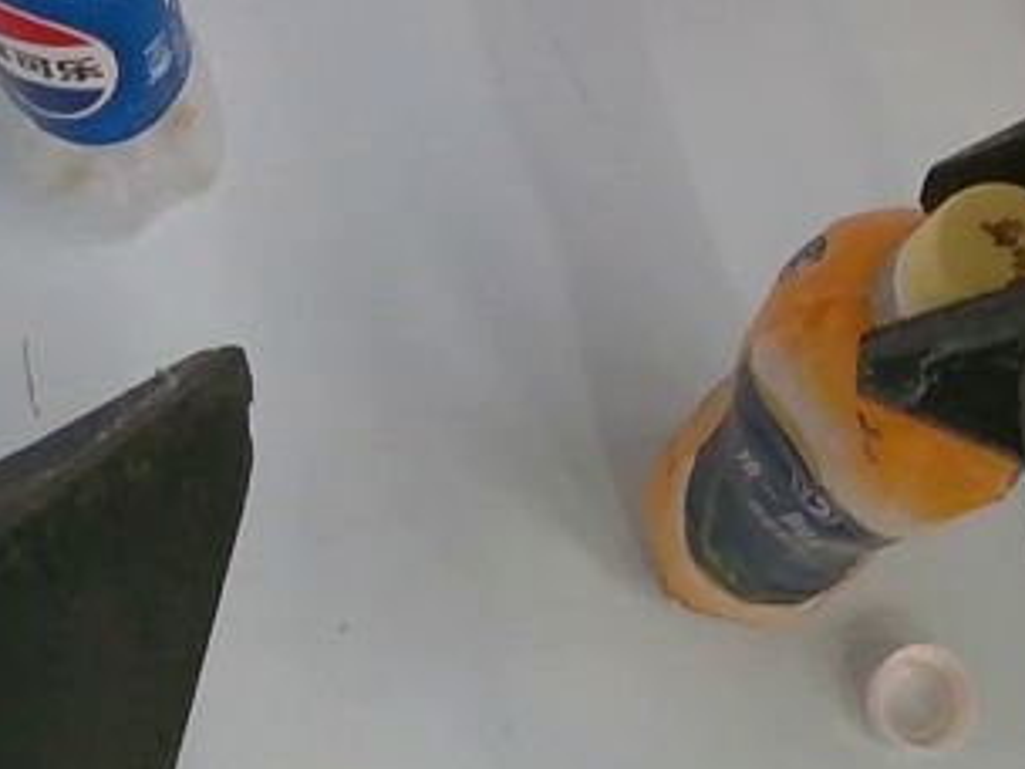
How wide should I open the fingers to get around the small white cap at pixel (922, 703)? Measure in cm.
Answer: approx. 3.4 centimeters
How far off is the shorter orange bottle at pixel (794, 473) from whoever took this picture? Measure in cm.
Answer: approx. 28.4 centimeters
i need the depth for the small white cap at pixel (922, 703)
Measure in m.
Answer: approx. 0.400 meters
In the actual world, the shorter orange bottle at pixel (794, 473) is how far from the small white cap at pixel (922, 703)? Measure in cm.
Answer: approx. 15.7 centimeters
